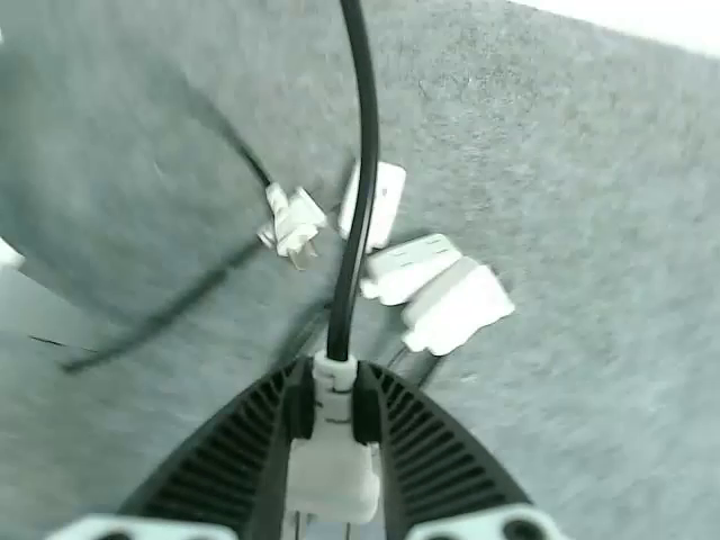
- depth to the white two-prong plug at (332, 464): 12.0cm
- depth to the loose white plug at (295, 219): 30.6cm
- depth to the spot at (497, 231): 31.2cm
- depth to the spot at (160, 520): 7.5cm
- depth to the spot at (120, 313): 28.5cm
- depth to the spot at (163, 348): 28.0cm
